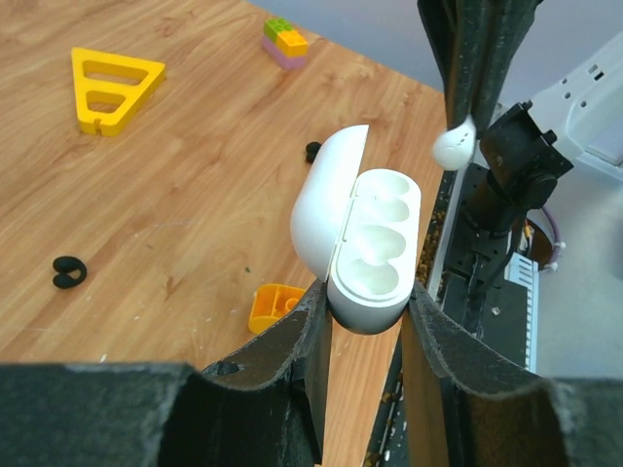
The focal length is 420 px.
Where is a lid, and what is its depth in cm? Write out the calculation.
Pixel: (325, 199)
Endpoints: (302, 188), (347, 203)
Apparent size = √((347 − 302)² + (203 − 188)²) = 47 px
True size ≈ 1.4 cm
Depth = focal length × true size / apparent size = 420 × 1.4 / 47 = 12.5 cm
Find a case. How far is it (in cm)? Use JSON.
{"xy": [373, 244], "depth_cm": 12.3}
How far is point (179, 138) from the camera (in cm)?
46.0
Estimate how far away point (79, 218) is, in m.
0.368
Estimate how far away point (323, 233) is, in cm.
11.1
